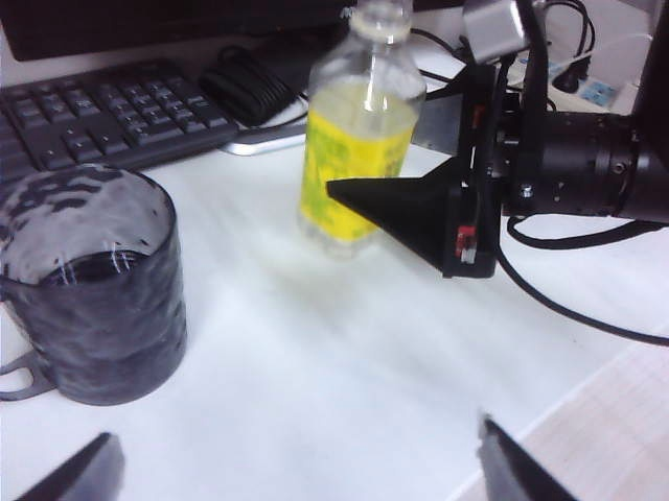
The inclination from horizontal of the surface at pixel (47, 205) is 87°.
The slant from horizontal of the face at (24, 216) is 85°.
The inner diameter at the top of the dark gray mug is 2.8in.
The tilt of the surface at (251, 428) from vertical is 90°.
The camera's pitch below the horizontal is 45°.
